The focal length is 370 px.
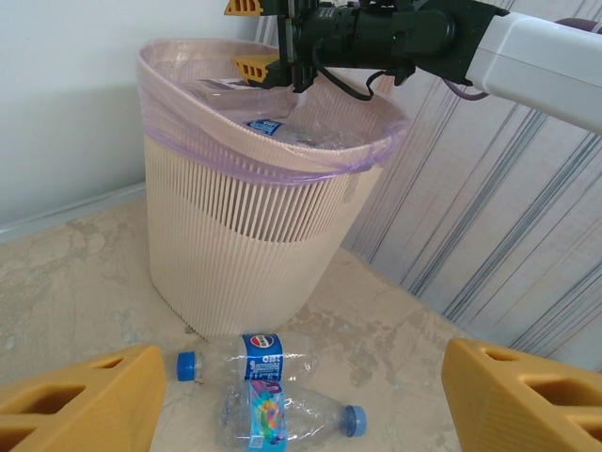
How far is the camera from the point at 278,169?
11.04 inches

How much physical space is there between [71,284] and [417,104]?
0.570 meters

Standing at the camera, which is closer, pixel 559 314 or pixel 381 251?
pixel 559 314

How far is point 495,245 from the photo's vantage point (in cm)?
59.1

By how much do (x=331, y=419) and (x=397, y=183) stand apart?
408 mm

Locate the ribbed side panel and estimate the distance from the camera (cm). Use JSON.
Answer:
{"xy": [489, 207], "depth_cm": 57.8}

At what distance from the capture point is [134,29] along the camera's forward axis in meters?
0.564

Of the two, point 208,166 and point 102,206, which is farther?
point 102,206

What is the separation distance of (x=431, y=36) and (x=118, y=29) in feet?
1.560

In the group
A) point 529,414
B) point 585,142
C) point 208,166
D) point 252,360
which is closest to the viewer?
point 529,414

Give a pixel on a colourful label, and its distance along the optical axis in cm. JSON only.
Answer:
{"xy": [282, 414], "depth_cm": 37.3}

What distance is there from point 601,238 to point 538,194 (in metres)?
0.098

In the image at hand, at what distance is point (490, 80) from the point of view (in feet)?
0.922

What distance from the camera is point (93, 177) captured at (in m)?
0.657

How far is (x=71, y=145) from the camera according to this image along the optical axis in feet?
1.947

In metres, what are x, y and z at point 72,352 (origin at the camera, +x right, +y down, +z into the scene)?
(-0.250, 0.144, 0.405)

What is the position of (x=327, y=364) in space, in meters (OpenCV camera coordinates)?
(0.041, 0.187, 0.486)

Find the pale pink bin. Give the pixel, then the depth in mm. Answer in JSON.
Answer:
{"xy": [254, 217], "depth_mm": 319}

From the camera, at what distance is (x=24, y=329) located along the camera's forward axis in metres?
0.411

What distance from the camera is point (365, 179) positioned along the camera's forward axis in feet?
1.167
